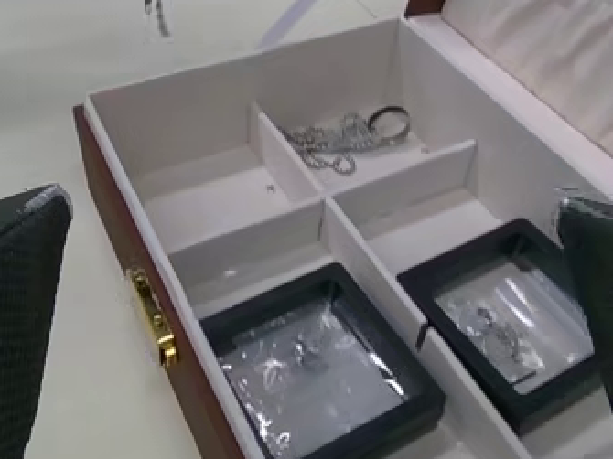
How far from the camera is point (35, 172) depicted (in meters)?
0.343

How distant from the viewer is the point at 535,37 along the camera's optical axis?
0.309m

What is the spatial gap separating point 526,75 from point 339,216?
107mm

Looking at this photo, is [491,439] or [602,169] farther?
[602,169]

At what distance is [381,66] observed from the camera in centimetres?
35.5

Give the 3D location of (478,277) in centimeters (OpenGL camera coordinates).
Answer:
(6.8, -1.8, -29.5)

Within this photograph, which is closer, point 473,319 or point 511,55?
point 473,319

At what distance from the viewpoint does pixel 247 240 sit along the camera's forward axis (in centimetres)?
29.2

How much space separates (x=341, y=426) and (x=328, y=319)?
0.044 metres

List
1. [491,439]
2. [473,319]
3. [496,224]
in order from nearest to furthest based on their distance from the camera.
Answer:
[491,439], [473,319], [496,224]

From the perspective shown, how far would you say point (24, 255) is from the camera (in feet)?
0.272

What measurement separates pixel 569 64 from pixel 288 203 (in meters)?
0.134

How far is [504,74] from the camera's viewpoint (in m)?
0.327

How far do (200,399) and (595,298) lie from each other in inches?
5.92

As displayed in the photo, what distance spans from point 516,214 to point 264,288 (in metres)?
0.112

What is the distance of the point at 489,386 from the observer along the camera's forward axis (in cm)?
25.4

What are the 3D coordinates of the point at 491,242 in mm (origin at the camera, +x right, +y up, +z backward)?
(74, -5, -296)

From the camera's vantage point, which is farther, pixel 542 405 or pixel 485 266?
pixel 485 266

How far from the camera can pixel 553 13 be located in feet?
0.980

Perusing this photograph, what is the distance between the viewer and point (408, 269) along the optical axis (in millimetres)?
284

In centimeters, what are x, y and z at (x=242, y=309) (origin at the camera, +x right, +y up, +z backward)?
(-2.4, -2.9, -26.9)

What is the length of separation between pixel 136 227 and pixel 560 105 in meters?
0.184

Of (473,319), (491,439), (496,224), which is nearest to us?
(491,439)
